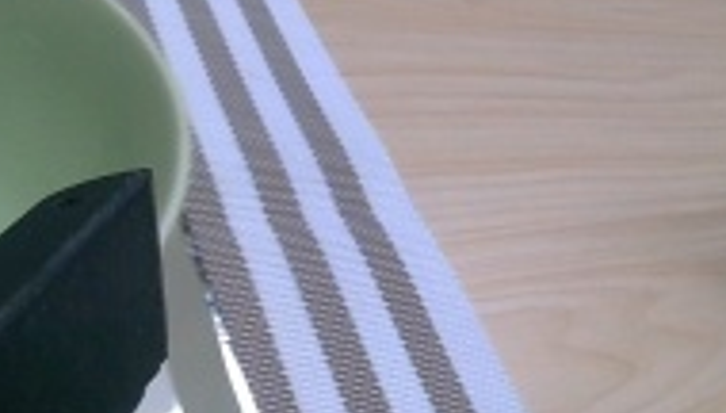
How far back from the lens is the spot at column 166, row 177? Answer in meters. 0.144
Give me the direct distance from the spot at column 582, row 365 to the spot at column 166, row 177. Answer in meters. 0.143
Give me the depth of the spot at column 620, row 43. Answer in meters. 0.390
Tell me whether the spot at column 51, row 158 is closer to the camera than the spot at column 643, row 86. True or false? True.
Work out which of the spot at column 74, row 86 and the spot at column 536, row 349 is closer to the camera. spot at column 74, row 86
